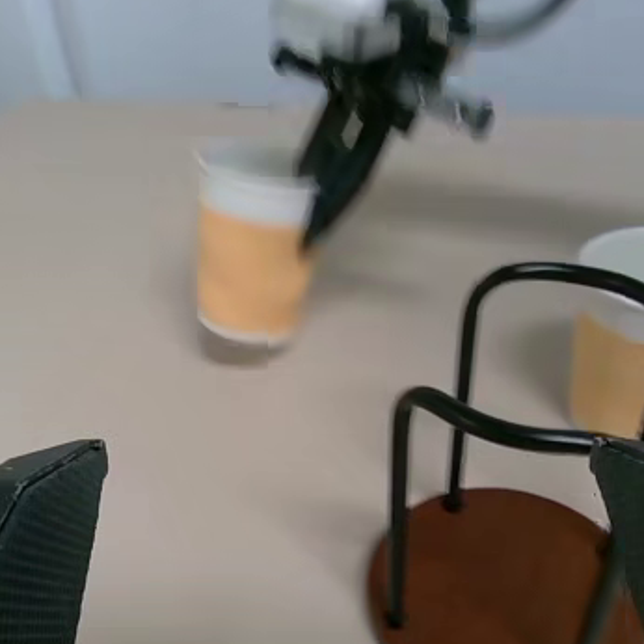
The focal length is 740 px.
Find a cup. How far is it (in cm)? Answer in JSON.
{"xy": [254, 265], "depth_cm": 36.3}
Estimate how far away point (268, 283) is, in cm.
36.9
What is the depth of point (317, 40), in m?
0.319
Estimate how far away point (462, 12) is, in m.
0.318
